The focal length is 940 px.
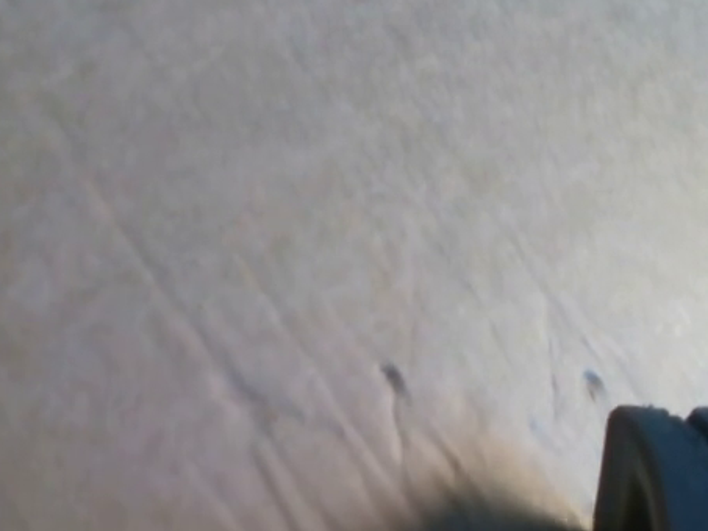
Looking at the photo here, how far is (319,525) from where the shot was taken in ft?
0.362

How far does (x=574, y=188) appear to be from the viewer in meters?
0.175

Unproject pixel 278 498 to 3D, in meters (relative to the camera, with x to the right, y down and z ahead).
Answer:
(-0.009, 0.027, 0.109)

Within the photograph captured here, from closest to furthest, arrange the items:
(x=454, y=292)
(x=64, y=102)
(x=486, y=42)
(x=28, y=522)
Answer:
1. (x=28, y=522)
2. (x=64, y=102)
3. (x=454, y=292)
4. (x=486, y=42)

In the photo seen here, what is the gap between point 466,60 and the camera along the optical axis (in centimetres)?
17.5

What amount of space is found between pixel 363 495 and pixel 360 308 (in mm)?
27

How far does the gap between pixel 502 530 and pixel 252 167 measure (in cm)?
5.9

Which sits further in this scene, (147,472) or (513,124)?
(513,124)

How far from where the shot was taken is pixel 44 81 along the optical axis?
0.117 m

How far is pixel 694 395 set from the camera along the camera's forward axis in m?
0.166

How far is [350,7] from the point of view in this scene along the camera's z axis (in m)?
0.162

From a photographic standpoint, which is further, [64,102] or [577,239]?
[577,239]

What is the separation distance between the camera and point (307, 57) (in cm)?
14.9

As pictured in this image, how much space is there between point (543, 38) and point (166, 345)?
0.117 metres

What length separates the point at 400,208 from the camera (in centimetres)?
14.6

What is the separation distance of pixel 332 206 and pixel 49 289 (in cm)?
4.6

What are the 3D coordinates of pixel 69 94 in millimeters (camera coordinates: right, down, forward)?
(-36, -22, 118)

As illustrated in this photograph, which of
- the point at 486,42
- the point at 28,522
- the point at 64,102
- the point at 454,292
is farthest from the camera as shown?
the point at 486,42

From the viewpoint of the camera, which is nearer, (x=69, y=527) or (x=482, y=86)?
(x=69, y=527)

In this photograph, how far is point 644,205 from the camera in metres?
0.186

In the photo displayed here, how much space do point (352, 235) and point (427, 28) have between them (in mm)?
54

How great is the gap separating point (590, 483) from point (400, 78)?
72 millimetres

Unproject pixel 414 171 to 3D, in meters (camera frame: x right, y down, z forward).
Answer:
(0.010, -0.015, 0.152)
